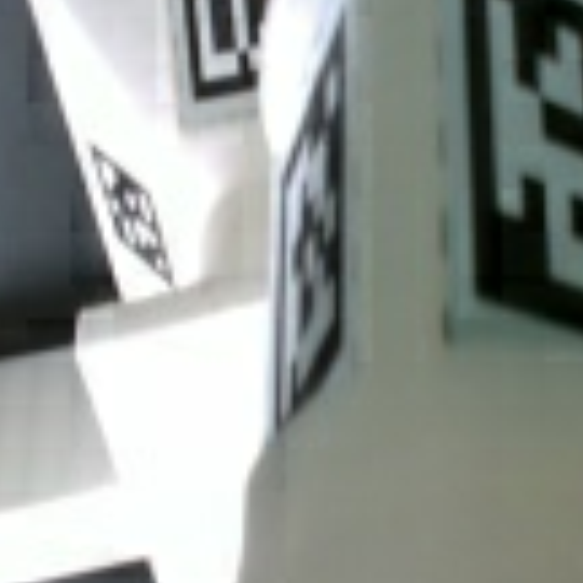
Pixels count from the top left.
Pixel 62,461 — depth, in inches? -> 9.5
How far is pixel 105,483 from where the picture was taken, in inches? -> 9.3
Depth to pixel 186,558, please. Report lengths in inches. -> 7.7
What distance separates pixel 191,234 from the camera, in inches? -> 7.9
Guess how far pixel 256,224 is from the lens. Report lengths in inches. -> 7.1
